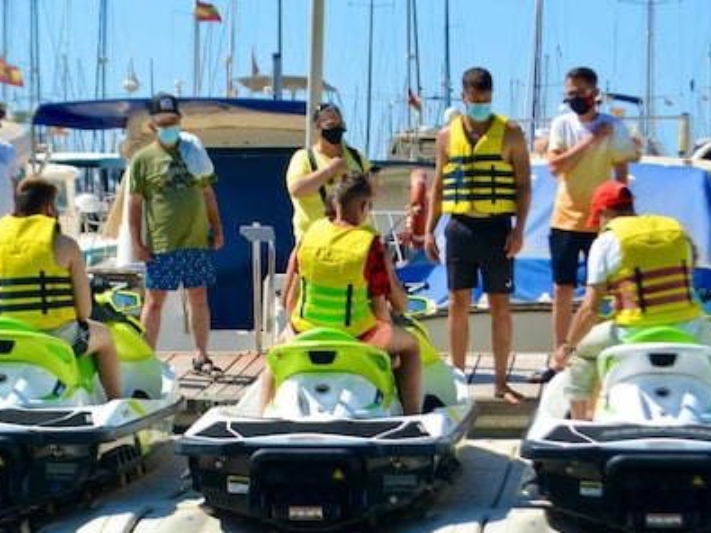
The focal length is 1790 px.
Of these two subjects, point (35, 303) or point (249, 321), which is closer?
point (35, 303)

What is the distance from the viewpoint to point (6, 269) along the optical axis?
10402 millimetres

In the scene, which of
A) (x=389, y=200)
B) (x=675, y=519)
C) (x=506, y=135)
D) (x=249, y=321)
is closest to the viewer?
(x=675, y=519)

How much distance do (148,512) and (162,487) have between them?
2.28 ft

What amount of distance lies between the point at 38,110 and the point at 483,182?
22.4 ft

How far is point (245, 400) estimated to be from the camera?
1032 cm

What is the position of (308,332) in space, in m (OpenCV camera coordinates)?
(-0.26, 0.36, 9.81)

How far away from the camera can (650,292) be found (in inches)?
390

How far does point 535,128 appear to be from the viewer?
2360 cm

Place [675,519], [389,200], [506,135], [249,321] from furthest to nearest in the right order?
1. [389,200]
2. [249,321]
3. [506,135]
4. [675,519]

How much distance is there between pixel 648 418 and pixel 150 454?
3.24 meters

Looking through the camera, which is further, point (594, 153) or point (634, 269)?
point (594, 153)

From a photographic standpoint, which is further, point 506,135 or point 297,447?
point 506,135

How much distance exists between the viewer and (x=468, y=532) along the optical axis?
384 inches

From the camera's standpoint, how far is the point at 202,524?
10034 millimetres

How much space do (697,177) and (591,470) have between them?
22.1ft

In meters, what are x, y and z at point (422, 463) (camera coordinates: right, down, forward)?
(0.35, 1.05, 9.51)

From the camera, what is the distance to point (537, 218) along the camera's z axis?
51.2ft

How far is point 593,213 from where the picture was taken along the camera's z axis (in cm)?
1144

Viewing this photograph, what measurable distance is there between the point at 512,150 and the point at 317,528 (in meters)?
3.05

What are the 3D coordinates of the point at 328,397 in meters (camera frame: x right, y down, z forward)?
(-0.15, 0.72, 9.82)

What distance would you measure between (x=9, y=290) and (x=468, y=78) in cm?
319

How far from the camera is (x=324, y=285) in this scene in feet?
32.5
